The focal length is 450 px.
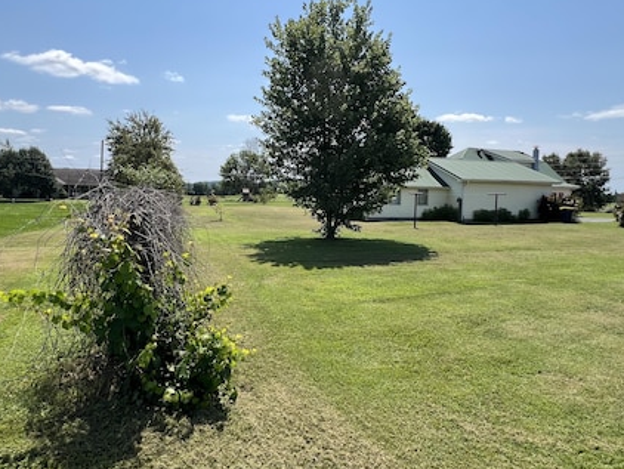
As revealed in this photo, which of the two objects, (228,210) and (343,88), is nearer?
(343,88)

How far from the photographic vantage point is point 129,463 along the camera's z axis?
2.89 meters

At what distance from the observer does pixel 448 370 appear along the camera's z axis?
4.49 meters

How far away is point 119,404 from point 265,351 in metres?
1.76

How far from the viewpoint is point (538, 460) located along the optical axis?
3023mm

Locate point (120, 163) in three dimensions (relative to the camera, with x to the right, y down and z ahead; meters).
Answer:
(-11.73, -4.40, 27.73)

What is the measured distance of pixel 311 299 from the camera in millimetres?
7288

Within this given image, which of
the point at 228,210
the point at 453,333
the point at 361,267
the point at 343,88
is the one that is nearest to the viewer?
the point at 453,333

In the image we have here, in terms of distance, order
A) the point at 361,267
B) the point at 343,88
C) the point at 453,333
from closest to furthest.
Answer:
the point at 453,333
the point at 361,267
the point at 343,88

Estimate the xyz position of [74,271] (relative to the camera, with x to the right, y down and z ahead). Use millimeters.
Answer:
(-1887, 288, 3645)

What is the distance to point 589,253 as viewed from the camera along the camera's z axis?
1322 centimetres

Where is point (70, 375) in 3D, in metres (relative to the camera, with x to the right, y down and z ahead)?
(-2.07, 1.20, 3.96)

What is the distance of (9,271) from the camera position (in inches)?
343

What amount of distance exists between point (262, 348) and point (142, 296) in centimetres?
213

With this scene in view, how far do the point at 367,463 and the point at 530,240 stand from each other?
1570 cm

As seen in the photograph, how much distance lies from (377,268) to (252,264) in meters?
2.88

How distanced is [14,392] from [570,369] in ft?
16.9

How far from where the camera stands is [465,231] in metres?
19.7

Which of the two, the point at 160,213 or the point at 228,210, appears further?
the point at 228,210

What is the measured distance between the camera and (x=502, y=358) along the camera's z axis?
4827 mm

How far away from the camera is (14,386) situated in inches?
154

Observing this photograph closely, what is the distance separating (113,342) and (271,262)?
7342 millimetres

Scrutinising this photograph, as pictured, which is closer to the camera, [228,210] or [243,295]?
[243,295]
